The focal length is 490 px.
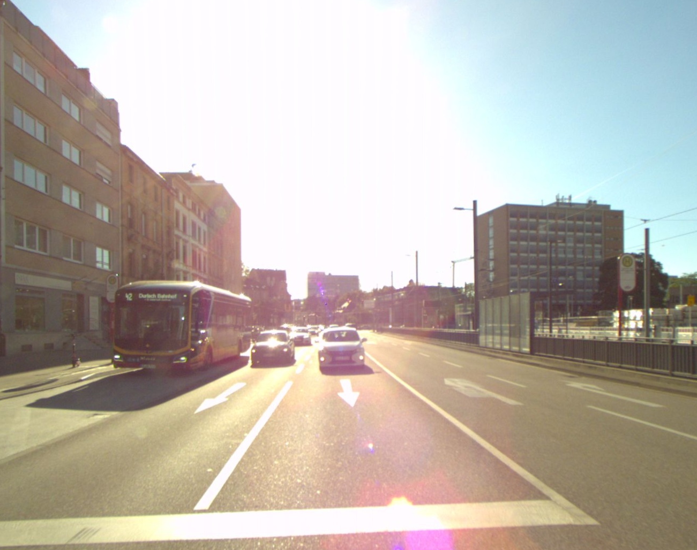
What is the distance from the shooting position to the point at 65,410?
980 centimetres

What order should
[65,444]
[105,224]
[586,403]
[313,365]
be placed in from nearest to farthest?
[65,444]
[586,403]
[313,365]
[105,224]

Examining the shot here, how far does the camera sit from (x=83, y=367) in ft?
60.5

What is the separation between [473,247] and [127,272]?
25638 mm

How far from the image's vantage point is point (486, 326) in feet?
87.8

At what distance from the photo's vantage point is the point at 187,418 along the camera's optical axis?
907 centimetres

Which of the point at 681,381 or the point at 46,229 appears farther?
the point at 46,229

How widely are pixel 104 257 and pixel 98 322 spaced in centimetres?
482

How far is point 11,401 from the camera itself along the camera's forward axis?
10426 millimetres

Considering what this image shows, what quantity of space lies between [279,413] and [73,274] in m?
25.7

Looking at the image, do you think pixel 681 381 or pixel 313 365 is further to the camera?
pixel 313 365

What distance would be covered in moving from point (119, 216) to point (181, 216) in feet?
52.2

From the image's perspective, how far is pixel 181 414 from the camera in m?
9.42

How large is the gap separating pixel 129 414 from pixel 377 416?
5036 mm

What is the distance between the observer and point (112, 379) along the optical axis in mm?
15017

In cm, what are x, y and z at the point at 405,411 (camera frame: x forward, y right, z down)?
(962, 112, 277)

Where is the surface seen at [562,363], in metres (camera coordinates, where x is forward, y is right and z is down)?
(17.63, 7.70, 3.27)

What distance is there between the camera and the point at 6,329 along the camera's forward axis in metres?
23.1

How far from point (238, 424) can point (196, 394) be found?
4.72 metres

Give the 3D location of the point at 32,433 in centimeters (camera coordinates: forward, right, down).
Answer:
(773, -528, 265)

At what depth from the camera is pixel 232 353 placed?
21.9 m

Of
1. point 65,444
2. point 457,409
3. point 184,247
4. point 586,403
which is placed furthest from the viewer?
point 184,247
